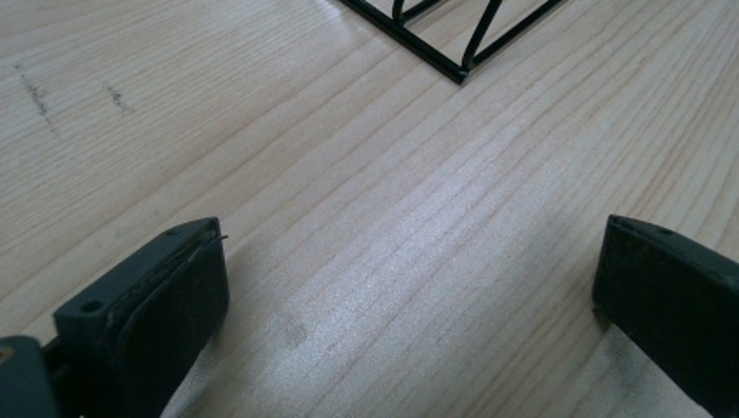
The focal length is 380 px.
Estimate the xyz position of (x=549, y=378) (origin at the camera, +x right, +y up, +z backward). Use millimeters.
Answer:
(43, -41, -90)

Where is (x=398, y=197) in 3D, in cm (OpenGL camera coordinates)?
(0.8, 0.3, -11.1)

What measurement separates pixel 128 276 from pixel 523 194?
100mm

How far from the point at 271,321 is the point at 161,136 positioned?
0.07 metres

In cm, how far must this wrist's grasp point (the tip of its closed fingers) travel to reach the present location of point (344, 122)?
4.1

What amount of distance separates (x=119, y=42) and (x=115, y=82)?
0.066 ft

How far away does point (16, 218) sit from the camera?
10.9 cm

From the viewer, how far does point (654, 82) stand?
0.424 feet

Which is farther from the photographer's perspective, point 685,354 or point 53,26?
point 53,26

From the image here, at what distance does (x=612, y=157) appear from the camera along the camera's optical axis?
116 mm

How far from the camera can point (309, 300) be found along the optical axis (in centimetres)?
9.8

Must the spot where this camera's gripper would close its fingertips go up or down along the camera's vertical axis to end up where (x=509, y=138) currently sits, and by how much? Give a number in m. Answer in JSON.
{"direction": "up", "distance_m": 0.030}

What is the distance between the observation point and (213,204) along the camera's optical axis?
4.36 inches

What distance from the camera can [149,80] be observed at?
0.432 ft

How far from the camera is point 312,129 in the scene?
12.2 centimetres

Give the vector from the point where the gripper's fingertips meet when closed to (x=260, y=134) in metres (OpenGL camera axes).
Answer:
(-0.045, 0.031, -0.008)

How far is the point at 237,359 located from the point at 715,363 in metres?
0.10

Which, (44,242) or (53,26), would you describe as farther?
(53,26)

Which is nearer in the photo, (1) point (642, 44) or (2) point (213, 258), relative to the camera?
(2) point (213, 258)

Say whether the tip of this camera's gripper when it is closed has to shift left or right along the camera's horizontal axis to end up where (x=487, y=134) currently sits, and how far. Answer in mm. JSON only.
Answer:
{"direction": "right", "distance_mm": 28}

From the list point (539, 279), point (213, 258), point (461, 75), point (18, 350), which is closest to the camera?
point (18, 350)

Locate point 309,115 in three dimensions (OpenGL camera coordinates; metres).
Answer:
(-0.020, 0.031, -0.124)

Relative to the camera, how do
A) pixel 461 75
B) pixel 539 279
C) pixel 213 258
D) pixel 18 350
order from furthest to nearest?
pixel 461 75
pixel 539 279
pixel 213 258
pixel 18 350

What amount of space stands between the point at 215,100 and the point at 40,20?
0.280 feet

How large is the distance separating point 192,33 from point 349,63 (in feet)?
0.20

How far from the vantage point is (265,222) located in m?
0.11

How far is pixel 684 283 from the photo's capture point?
0.07m
